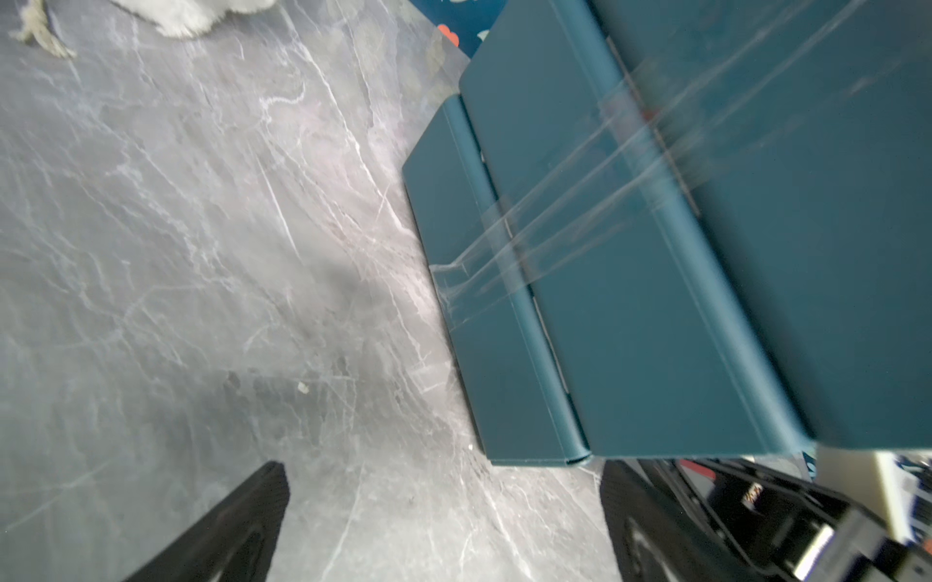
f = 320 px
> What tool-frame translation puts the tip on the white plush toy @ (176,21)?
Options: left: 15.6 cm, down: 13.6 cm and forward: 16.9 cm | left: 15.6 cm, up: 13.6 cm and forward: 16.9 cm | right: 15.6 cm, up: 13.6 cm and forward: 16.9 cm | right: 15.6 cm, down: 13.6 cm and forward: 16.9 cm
left: 15.6 cm, up: 13.6 cm and forward: 16.9 cm
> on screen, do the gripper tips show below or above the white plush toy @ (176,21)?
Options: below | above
below
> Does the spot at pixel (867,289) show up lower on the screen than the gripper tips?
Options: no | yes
no
